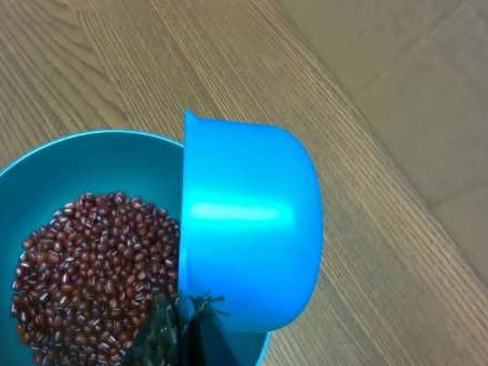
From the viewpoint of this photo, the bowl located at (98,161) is 23.3 cm away.
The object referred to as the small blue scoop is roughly 7.0 cm long.
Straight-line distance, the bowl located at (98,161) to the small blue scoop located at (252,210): 15.0 cm.
